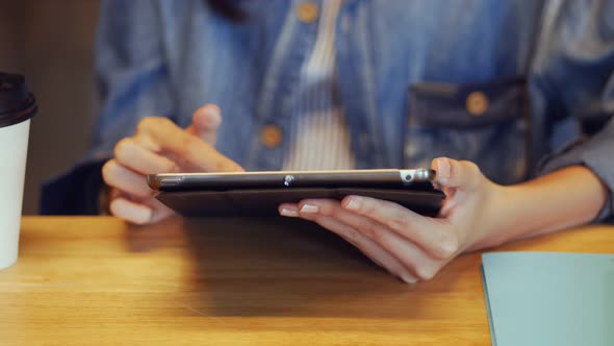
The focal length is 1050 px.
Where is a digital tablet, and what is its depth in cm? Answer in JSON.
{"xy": [290, 190], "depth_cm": 75.5}
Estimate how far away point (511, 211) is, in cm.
91.9
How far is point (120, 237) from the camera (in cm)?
97.5
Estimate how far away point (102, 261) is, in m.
0.921
